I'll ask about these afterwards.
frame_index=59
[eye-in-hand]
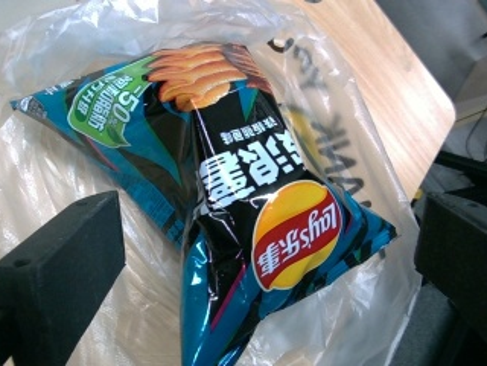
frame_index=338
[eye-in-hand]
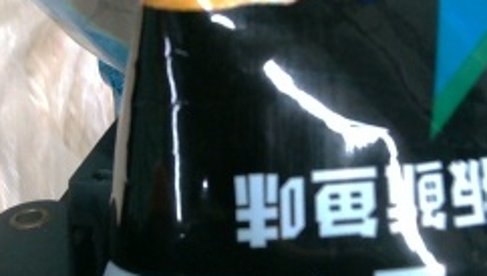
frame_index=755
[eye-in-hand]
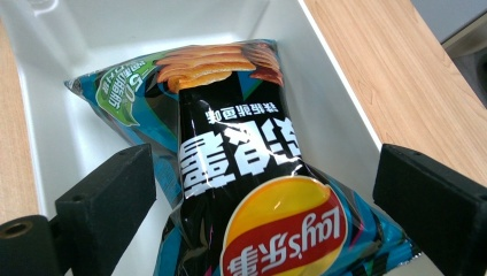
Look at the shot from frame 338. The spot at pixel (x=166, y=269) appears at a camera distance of 59mm.
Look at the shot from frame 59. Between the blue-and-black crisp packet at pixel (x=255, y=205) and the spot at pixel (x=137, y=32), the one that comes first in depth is the blue-and-black crisp packet at pixel (x=255, y=205).
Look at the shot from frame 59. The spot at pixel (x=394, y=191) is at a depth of 230mm.
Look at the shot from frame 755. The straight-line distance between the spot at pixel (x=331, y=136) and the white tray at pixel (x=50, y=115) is 209mm.
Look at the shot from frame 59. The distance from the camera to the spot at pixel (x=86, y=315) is 76mm.
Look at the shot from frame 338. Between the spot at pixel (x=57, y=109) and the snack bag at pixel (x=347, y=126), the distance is 203mm.
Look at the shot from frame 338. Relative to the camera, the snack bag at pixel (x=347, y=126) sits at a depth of 57mm.
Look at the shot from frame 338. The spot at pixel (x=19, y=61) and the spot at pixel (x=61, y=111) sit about 32mm from each other.
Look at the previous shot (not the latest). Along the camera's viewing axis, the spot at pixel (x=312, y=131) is 57mm out.
